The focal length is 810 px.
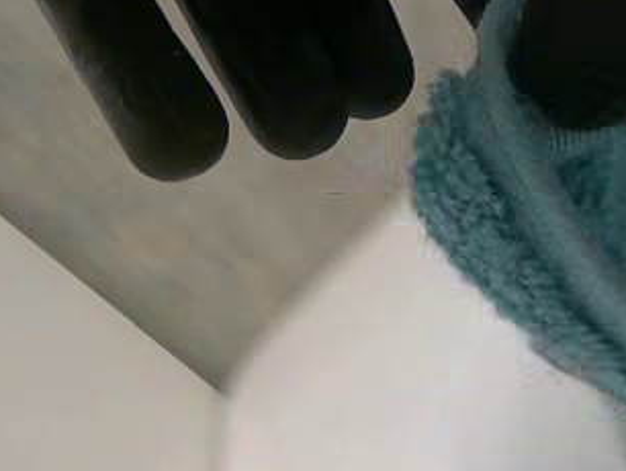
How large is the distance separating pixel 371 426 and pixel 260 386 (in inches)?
8.03

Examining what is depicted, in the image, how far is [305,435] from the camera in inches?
20.66

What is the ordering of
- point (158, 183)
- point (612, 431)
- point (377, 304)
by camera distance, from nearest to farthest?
point (612, 431) → point (377, 304) → point (158, 183)

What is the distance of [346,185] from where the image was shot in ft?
2.30

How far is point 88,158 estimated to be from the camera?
680 mm

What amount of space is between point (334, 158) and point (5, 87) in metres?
0.27

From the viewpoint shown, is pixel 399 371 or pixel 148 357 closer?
pixel 399 371

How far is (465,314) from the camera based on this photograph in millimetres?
463

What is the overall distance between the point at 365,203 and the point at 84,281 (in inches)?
9.77

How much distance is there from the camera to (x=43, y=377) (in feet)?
1.83

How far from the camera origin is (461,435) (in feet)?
1.27

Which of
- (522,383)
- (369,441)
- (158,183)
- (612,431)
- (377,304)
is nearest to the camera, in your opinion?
(612,431)

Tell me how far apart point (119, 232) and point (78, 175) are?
0.06m

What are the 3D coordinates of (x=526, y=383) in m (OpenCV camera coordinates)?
(0.099, 0.069, 0.372)

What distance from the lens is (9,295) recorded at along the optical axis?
60.0 cm

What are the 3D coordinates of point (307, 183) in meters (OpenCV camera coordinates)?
(-0.004, -0.046, 0.700)

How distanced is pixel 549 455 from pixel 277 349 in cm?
37.3

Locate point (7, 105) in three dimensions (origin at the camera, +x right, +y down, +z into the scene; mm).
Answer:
(-245, -106, 662)

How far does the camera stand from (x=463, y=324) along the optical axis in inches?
18.04

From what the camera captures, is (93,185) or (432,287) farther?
(93,185)

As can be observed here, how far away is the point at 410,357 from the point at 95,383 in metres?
0.24

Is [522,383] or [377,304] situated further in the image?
[377,304]

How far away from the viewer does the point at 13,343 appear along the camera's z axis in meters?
0.56
